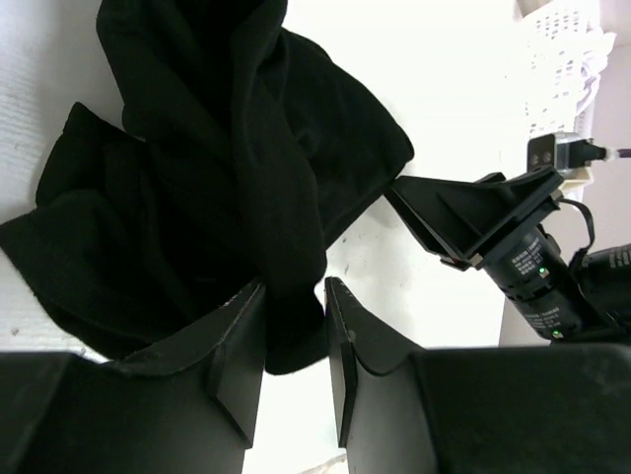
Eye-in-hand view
Q: How far past the fingertips, in the pointing direction, is the cloth at (252,152), in centimetres?
A: 5.8
Q: Am I to the right of the cloth at (252,152), meaning I should slide left?
A: yep
